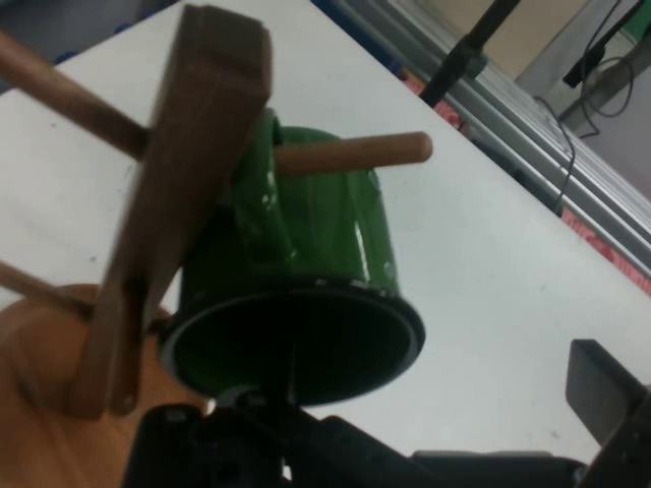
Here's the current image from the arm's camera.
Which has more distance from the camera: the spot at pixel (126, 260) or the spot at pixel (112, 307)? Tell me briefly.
The spot at pixel (112, 307) lies farther out.
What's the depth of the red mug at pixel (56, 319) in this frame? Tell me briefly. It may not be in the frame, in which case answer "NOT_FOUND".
NOT_FOUND
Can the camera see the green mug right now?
Yep
